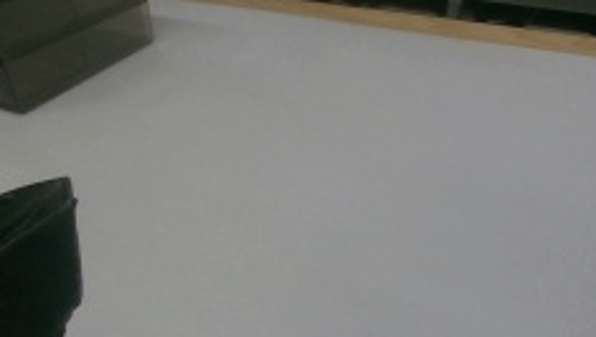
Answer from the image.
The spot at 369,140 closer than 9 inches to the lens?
nope
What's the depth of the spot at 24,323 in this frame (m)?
Estimated at 0.072 meters.
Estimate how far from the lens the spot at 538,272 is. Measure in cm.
Close to 22.5 centimeters.
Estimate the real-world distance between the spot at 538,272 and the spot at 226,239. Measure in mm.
Around 131 millimeters.
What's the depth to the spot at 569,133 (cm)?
Its depth is about 31.3 centimeters.
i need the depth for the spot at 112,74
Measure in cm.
Roughly 38.9 centimeters from the viewpoint.
